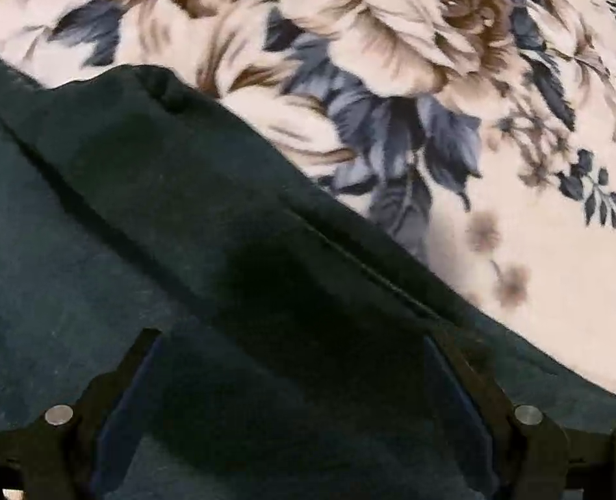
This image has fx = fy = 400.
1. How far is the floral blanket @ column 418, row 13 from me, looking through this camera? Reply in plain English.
The estimated depth of the floral blanket @ column 418, row 13 from the camera is 21.1 centimetres.
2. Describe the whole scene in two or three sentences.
A dark green or blackish piece of fabric with creases and a visible seam fills much of the view. It rests on a cream cloth printed with brownish flowers and blue-grey leaves. Two dark gripper fingers, each with a round silver fastener, reach in from the lower left and lower right.
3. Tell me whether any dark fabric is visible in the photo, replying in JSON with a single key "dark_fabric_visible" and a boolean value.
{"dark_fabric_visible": true}
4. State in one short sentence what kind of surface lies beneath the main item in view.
It lies on a pale cloth printed with flowers and leaves.
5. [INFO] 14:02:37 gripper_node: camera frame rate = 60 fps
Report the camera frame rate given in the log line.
60 fps
